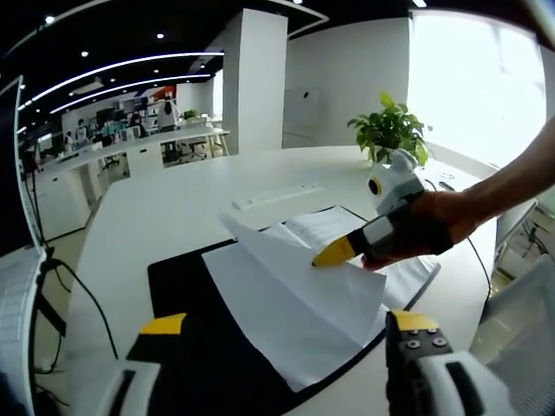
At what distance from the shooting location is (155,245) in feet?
1.290

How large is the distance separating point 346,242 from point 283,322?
5.29 inches

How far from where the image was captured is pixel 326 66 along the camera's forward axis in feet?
9.129

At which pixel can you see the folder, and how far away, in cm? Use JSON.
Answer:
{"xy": [180, 281], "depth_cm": 30.9}

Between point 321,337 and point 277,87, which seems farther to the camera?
point 277,87

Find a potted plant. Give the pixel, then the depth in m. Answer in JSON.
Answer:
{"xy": [390, 130], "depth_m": 0.777}

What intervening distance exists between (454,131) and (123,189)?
286.7cm

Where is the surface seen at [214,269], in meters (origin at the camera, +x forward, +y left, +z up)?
(0.338, 0.108, -0.104)

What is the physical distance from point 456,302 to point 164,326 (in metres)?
0.416

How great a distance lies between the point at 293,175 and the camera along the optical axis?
2.597 feet

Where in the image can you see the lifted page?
(295, 300)

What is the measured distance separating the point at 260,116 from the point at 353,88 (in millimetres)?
1413

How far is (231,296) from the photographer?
0.944ft

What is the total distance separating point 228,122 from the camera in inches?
113.75

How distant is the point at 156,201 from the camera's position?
0.589 meters

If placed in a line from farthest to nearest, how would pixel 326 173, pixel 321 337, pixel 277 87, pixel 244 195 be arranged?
1. pixel 277 87
2. pixel 326 173
3. pixel 244 195
4. pixel 321 337

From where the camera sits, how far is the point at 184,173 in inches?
33.00

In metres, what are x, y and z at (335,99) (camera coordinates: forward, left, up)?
(2.863, -0.869, 1.686)

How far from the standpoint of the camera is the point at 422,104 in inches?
72.92

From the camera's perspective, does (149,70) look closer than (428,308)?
No
